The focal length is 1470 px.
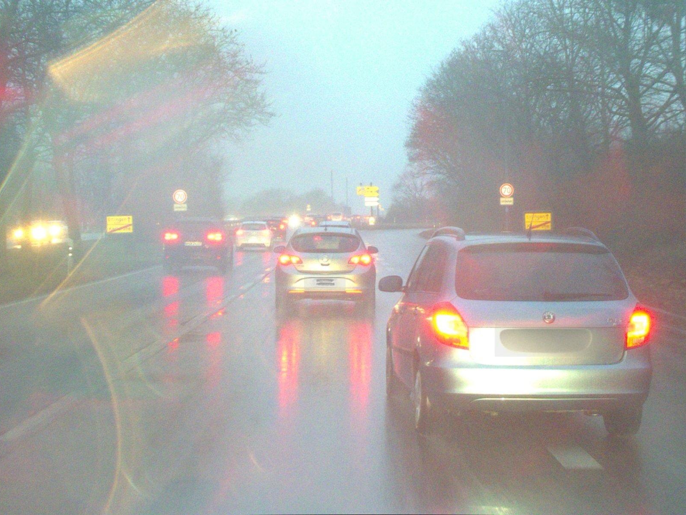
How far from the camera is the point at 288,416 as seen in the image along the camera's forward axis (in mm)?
24681

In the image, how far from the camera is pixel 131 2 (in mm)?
39850

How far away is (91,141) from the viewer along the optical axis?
50.3 m

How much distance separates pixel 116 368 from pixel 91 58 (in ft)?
37.3

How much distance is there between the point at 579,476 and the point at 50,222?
42601 mm

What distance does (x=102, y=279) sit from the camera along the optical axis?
5051 cm

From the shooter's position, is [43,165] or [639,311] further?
[43,165]

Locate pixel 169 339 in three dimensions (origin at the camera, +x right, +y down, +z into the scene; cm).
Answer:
(-599, 280, 5071)

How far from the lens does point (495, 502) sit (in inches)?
365

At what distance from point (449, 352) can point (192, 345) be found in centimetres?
4187

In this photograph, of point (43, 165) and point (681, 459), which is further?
point (43, 165)

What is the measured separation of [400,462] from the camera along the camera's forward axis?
929 centimetres

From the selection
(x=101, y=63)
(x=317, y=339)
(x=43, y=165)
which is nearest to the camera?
(x=317, y=339)

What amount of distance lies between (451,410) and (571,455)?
807 mm

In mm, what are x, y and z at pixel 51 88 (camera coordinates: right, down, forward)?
(-9866, -5688, 49886)

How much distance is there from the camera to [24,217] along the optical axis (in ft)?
164

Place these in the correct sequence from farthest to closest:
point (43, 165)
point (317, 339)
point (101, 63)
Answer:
point (43, 165), point (101, 63), point (317, 339)

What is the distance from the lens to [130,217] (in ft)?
166

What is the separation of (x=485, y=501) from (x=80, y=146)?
42.5 m

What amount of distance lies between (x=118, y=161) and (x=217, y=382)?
827cm

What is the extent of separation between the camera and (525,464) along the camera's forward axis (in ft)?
30.4

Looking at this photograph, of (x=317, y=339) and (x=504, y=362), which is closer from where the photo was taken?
(x=504, y=362)

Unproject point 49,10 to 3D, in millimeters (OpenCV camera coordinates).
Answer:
(-6685, -5600, 33599)
